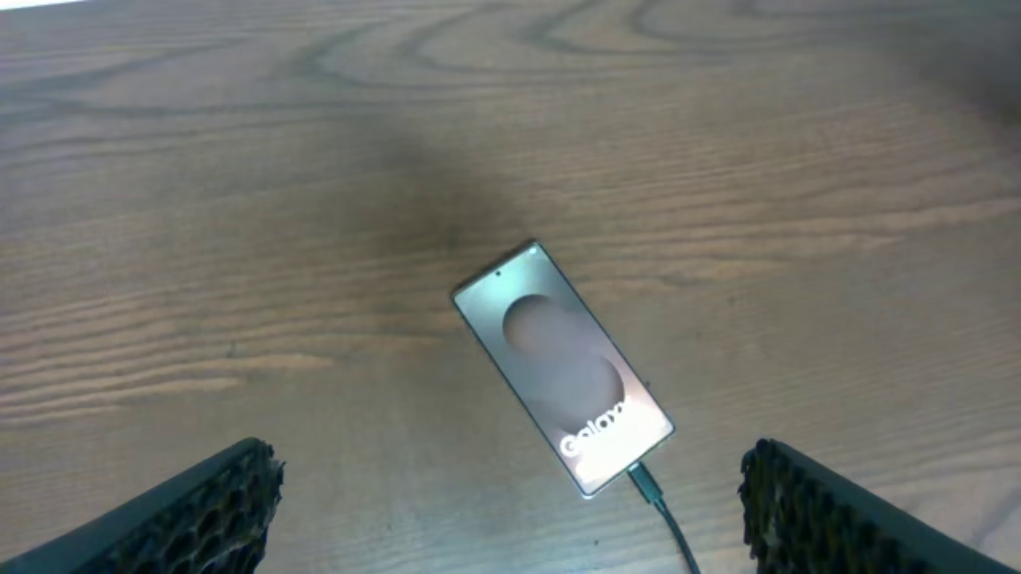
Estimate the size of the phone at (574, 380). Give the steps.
Actual size ≈ 16.2 cm
Edges: (496, 264), (631, 464)
Size in pixels = sqrt((631 - 496)^2 + (464 - 264)^2) = 241 px
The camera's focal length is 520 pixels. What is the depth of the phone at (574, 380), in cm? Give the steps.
Distance from the camera = focal length * actual size / size in pixels = 520 * 16.2 / 241 = 35.0 cm
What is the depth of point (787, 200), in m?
0.41
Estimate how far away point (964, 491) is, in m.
0.35
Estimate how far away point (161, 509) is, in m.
0.07
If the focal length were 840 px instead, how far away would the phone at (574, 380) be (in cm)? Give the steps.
Distance from the camera = focal length * actual size / size in pixels = 840 * 16.2 / 241 = 56.5 cm
